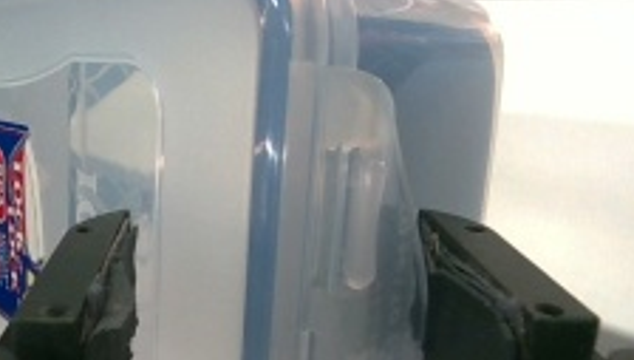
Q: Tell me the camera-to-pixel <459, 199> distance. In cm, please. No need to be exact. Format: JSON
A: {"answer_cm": 13}
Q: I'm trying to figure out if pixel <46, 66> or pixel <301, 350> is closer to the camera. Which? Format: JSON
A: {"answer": "pixel <301, 350>"}
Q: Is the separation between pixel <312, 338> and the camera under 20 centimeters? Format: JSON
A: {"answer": true}
